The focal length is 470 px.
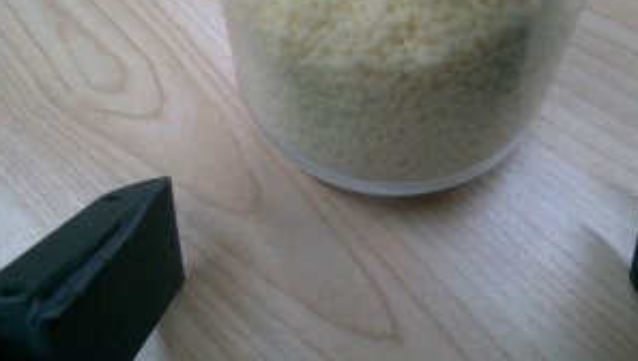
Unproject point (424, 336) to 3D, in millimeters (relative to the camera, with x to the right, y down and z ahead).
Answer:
(29, 42, 126)

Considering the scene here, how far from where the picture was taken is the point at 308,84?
98mm

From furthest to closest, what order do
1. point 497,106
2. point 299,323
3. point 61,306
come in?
point 299,323, point 497,106, point 61,306

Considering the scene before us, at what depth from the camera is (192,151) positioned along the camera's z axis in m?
0.154

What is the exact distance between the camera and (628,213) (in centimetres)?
13.6

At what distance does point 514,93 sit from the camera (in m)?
0.101

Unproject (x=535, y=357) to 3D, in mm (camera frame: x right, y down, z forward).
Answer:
(58, 47, 121)

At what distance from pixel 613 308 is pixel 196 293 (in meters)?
0.117

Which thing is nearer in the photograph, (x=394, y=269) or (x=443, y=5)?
(x=443, y=5)

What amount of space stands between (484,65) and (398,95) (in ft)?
0.059

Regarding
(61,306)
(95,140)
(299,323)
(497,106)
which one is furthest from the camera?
(95,140)

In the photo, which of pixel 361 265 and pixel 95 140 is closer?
pixel 361 265

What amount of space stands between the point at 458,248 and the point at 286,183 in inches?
2.19

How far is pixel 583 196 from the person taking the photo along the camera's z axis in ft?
0.456

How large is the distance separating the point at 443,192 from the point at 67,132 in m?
0.124

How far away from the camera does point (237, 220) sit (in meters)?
0.143

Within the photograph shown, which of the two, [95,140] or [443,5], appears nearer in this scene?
[443,5]

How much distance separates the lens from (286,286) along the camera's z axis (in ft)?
0.439

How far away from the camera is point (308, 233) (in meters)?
0.140

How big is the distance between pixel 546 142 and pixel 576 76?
0.032 meters

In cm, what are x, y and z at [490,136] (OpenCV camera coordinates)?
(4.3, -1.1, 11.2)

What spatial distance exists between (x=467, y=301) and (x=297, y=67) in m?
0.080

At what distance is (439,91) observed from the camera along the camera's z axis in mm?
92
